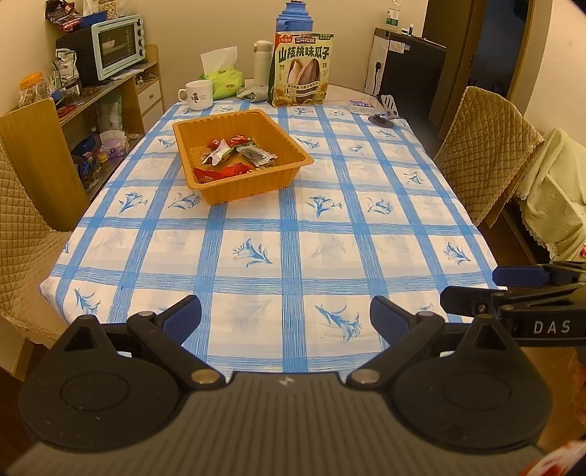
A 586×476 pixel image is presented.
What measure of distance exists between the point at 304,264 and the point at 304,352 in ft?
0.42

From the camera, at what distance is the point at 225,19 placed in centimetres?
110.4

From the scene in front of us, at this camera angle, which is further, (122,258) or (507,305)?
(122,258)

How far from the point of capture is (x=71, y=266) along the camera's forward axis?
1.116ft

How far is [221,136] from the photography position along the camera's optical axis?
60.1 cm

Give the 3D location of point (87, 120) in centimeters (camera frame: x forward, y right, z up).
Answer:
(114.7, -112.1, 62.7)

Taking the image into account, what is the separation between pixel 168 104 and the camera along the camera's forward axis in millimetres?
1456

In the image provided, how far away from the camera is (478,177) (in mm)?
850

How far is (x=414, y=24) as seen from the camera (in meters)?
1.01

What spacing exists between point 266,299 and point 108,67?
131.1 centimetres

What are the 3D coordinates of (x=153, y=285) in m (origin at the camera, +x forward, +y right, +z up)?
(0.338, -0.182, -0.074)

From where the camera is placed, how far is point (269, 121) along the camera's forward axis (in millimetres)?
565

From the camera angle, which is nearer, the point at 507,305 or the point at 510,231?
the point at 507,305

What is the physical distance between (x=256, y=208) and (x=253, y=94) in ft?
1.70

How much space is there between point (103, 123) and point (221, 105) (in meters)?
0.85

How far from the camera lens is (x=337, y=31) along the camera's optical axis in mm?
1143

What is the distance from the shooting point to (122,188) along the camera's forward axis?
480 mm

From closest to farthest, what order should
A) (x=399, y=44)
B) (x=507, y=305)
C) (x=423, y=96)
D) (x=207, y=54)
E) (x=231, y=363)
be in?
(x=507, y=305), (x=231, y=363), (x=207, y=54), (x=399, y=44), (x=423, y=96)

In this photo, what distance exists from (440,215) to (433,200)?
1.78 inches

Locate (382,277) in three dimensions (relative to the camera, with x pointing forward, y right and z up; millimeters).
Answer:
(377, 141, -67)

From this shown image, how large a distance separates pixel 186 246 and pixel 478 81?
11.503ft

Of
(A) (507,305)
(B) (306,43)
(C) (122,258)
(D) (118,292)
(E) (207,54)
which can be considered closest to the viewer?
(A) (507,305)

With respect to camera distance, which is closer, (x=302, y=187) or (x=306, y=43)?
(x=302, y=187)
